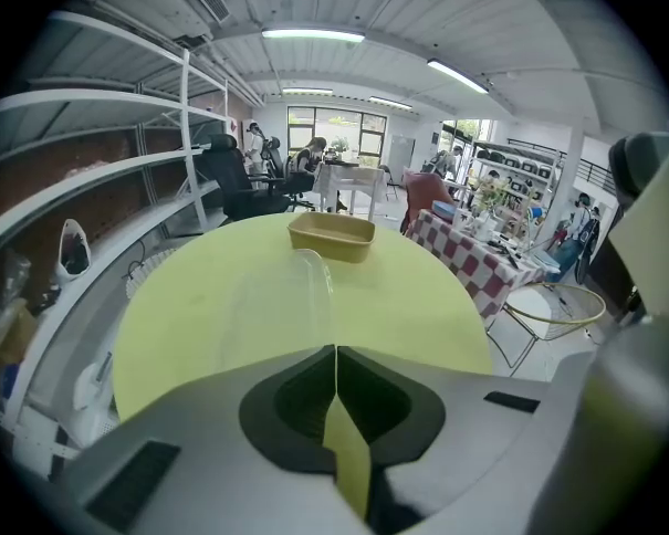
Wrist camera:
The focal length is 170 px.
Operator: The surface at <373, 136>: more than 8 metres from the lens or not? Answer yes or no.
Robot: no
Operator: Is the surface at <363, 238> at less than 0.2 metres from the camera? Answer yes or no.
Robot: no
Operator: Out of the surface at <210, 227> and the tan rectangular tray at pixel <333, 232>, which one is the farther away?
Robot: The farther one is the surface at <210, 227>.
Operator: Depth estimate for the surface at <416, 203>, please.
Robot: Approximately 1.23 metres.
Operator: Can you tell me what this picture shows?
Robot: A fisheye view past a gripper shows a round yellow-green table with a tan tray and a clear plastic item on it, in a bright workshop-like room with shelves, chairs and people in the background.
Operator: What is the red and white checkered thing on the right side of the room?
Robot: A tablecloth
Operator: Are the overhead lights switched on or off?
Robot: The overhead lights are switched on.
